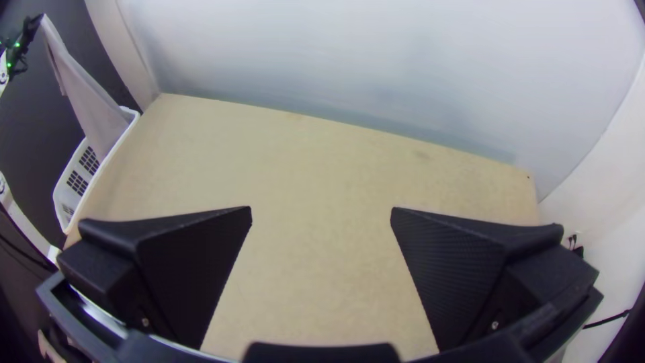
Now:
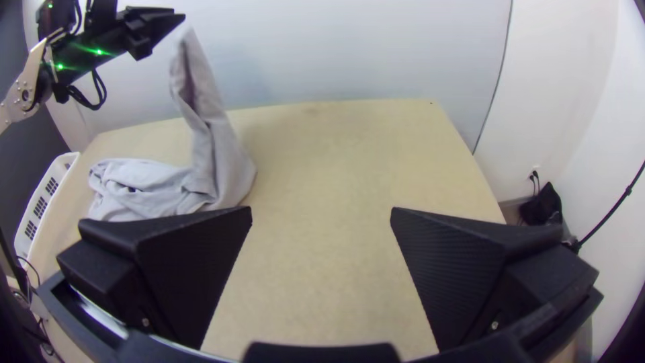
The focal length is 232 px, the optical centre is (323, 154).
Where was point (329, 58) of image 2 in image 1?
[449, 90]
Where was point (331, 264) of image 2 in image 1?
[405, 335]
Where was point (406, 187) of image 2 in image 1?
hidden
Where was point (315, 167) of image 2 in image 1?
hidden
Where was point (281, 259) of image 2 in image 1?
[368, 324]
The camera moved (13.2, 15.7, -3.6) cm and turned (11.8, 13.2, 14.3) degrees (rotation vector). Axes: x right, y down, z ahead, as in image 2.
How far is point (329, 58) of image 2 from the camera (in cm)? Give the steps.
In image 1: (449, 90)
Lens distortion: too large to triangulate
Depth by eye ≈ 59.2 cm
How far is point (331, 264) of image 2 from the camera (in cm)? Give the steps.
In image 1: (405, 335)
Lens distortion: too large to triangulate
Depth by eye ≈ 26.2 cm
